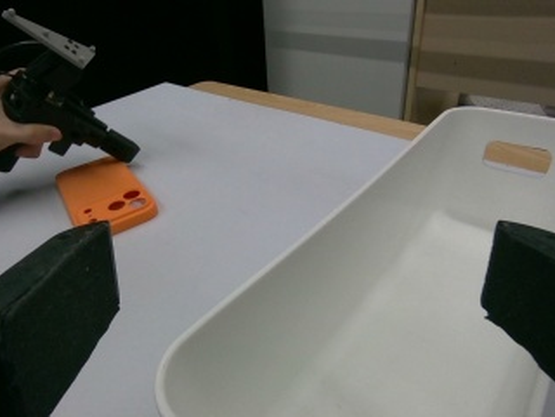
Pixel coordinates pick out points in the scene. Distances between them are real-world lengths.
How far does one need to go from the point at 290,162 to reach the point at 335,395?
272 millimetres

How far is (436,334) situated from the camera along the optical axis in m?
0.228

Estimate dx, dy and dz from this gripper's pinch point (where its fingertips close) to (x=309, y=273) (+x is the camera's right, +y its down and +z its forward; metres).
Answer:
(0.010, 0.024, 0.067)

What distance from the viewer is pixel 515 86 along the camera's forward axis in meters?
1.261

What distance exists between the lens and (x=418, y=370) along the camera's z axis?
8.26 inches

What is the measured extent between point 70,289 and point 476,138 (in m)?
0.285

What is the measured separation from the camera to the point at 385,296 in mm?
255

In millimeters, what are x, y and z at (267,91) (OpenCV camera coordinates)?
(-48, -577, 1855)

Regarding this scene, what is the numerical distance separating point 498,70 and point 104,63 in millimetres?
1296

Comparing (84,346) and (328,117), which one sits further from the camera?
(328,117)

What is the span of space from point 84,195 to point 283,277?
0.294 metres

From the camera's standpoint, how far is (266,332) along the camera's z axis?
16.7 cm

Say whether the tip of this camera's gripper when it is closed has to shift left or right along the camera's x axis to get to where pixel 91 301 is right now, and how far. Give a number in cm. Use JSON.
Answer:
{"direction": "left", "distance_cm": 4.3}

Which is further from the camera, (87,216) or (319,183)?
(319,183)

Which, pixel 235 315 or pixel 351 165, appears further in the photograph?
pixel 351 165

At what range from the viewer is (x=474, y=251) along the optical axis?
0.284 metres

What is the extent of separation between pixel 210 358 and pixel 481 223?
0.811 feet

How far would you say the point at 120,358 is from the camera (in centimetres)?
23.1

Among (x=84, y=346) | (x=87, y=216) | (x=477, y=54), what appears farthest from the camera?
(x=477, y=54)

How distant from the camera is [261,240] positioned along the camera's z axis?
0.317m

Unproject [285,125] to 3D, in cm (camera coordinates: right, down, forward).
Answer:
(1.0, -11.1, 51.0)

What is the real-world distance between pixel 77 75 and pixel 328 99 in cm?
144.5

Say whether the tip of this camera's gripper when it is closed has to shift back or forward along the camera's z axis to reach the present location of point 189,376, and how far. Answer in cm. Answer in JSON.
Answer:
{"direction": "forward", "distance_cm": 1.9}

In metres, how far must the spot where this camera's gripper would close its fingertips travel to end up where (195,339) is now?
0.055

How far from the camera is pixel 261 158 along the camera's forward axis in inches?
17.21

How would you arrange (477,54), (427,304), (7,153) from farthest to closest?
1. (477,54)
2. (7,153)
3. (427,304)

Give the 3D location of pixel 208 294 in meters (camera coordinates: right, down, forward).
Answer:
(-0.050, 0.062, 0.271)
